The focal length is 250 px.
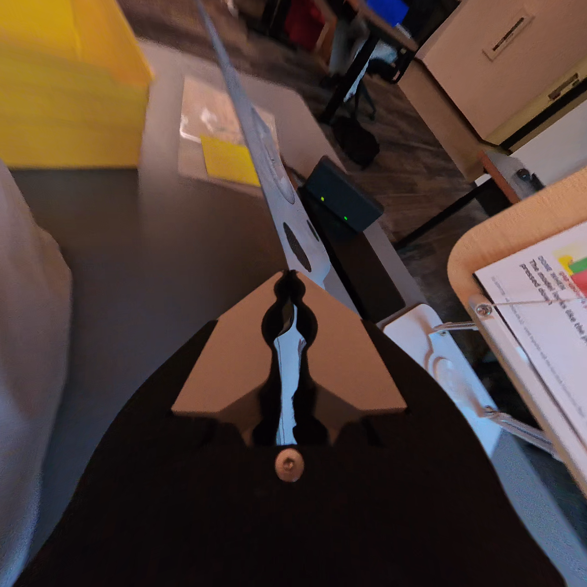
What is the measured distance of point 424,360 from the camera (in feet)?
1.229

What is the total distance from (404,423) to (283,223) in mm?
125

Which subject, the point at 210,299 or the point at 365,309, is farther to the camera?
the point at 365,309

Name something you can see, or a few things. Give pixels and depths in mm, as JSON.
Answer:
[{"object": "yellow bin", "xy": [63, 95], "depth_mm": 187}, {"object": "small black box", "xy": [343, 203], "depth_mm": 405}]

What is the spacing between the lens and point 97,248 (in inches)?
8.90

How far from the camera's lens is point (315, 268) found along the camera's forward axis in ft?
0.582

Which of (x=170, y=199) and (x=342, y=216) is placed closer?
(x=170, y=199)

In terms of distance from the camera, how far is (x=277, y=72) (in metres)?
2.118

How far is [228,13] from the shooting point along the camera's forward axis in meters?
2.120

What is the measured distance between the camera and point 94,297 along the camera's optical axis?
0.684ft

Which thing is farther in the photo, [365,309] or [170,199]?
[365,309]

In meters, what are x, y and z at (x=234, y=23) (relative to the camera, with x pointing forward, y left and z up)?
(2.099, 0.502, 2.305)

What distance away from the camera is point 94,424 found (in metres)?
0.177

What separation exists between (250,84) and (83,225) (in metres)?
0.430

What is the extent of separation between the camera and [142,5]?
1583mm

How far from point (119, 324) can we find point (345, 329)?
20.5 cm

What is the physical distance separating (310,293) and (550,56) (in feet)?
25.093

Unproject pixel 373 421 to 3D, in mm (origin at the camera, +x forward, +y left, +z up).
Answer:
(62, -20, -32)
